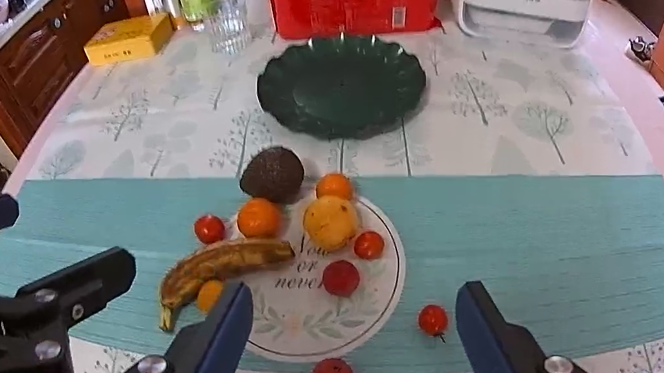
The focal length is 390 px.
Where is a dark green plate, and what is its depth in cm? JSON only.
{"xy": [347, 85], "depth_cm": 56.5}
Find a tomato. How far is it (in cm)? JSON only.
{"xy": [211, 230], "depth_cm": 39.3}
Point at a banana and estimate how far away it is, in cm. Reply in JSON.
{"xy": [222, 259], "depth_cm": 36.2}
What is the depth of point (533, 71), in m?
0.591
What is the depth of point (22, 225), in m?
0.427
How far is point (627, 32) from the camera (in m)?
2.182
